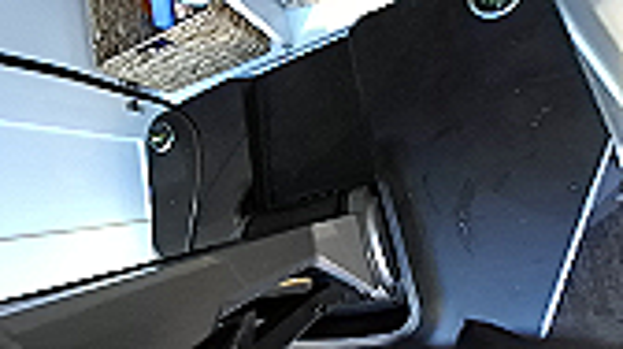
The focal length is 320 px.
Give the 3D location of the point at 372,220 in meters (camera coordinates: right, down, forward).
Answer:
(0.071, 0.044, 0.329)

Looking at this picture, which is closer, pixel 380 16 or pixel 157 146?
pixel 380 16

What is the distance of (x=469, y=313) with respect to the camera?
13.61 inches

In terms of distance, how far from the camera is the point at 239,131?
52.5 cm

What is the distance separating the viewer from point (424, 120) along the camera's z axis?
40.0 cm

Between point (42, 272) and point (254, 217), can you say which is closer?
point (254, 217)

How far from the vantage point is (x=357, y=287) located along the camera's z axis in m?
0.295

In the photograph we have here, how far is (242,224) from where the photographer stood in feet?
1.321

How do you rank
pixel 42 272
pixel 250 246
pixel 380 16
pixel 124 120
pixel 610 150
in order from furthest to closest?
pixel 124 120 > pixel 42 272 > pixel 380 16 > pixel 610 150 > pixel 250 246

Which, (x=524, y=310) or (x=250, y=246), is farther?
(x=524, y=310)

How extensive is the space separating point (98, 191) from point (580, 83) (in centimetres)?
77.8

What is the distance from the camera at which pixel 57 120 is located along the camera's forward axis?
607mm

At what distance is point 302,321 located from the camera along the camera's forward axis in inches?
8.87

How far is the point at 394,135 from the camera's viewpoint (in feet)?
1.354

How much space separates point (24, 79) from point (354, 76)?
0.584m

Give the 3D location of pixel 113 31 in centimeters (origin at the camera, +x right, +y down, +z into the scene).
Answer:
(-44.6, -34.4, 75.8)

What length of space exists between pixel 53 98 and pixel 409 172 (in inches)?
25.79

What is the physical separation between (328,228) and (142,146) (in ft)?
2.087

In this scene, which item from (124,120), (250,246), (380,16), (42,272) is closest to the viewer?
(250,246)

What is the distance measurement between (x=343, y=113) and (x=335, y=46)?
12.1 cm

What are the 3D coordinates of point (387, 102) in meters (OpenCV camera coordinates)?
(0.111, -0.099, 0.424)

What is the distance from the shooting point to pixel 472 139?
373 mm

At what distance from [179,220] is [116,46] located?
483mm
